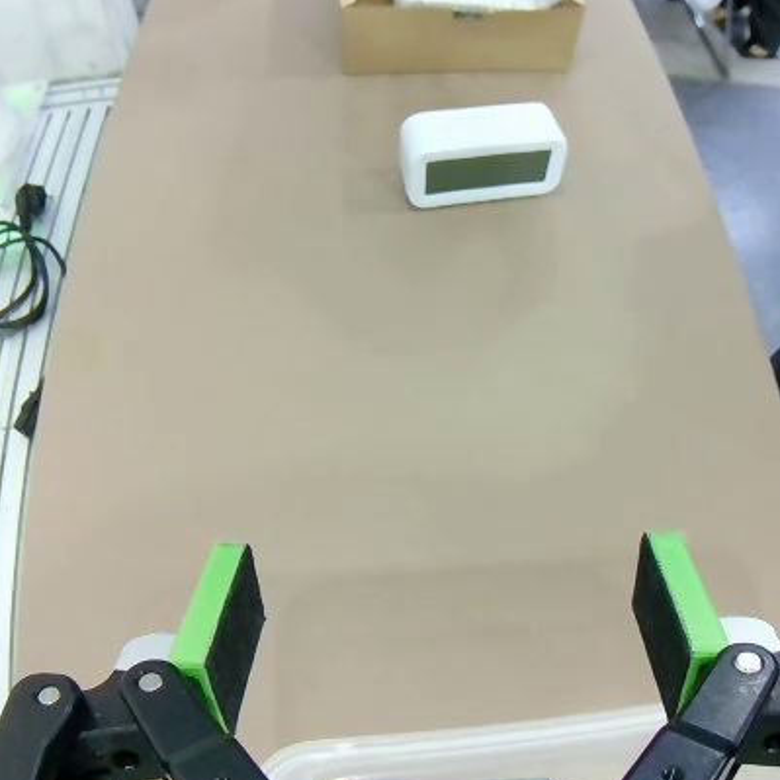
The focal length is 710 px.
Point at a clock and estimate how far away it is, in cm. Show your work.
Location: (485, 153)
Edges: (401, 163), (566, 144)
Apparent size = √((566 - 401)² + (163 - 144)²) = 166 px
Real size ≈ 14.0 cm
Distance = focal length · real size / apparent size = 710 · 14.0 / 166 = 59.9 cm
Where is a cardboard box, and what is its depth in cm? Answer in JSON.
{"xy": [386, 38], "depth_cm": 65.9}
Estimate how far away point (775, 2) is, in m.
1.928
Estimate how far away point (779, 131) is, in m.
2.036
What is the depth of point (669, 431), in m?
0.524
